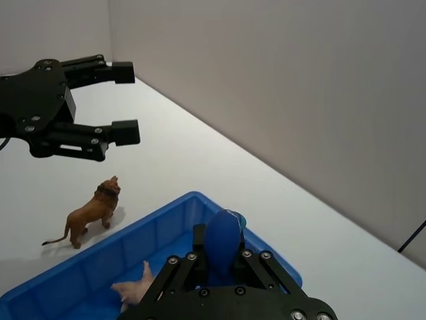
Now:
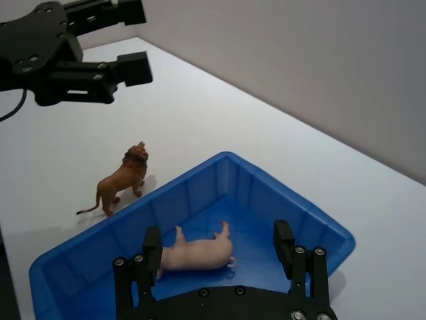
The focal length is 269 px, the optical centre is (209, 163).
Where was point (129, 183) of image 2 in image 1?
[100, 216]
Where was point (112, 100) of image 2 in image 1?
[104, 158]
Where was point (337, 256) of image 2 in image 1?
hidden
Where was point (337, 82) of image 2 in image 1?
[294, 131]
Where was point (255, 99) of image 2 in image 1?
[222, 137]
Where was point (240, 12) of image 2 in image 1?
[213, 59]
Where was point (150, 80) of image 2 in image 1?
[138, 142]
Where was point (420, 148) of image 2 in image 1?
[358, 194]
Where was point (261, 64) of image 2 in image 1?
[229, 106]
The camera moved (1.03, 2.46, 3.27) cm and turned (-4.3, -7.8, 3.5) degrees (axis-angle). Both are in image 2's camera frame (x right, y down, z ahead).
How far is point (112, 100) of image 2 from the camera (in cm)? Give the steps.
Match in image 1: (104, 158)
Lens distortion: small
Corrected for the turn = (104, 158) rotated by (4.3, 7.8, -3.5) degrees = (143, 143)
Parallax in y = 143 − 100 = 43 px
Pixels from centre = 143 − 163 = -20 px
Depth = (focal length × move down − pixels from centre × move ahead) / parallax = (269 × 2.46 − (-20) × 3.27) / 43 = (661.74 − (-65.4)) / 43 = 727.14 / 43 = 16.9 cm
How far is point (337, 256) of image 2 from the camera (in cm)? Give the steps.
Match in image 1: hidden, so can't triangulate
Estimated depth ≈ 23.7 cm
